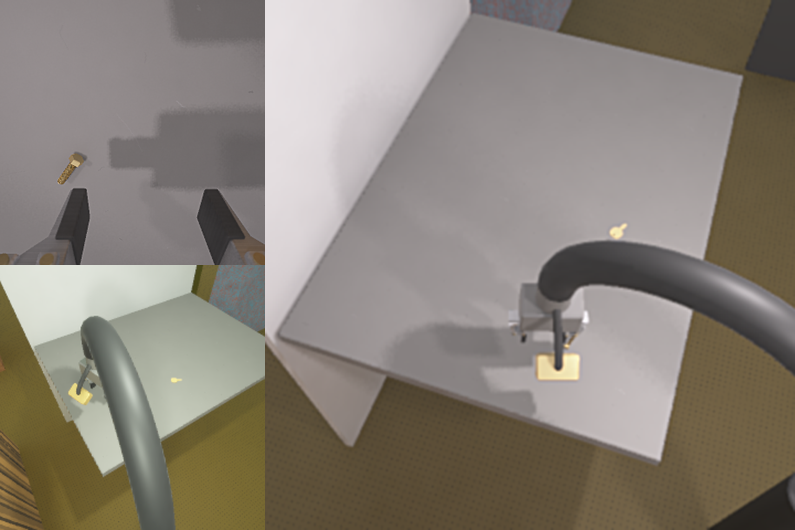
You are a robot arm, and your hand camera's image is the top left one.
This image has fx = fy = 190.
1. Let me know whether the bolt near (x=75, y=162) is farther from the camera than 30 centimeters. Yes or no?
no
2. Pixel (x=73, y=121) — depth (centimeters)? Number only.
13.2
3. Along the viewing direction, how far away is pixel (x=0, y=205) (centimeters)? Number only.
16.3
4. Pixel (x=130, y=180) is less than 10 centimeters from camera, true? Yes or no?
no
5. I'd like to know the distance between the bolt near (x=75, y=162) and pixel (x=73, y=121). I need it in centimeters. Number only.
3.0
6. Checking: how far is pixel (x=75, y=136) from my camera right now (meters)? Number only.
0.137
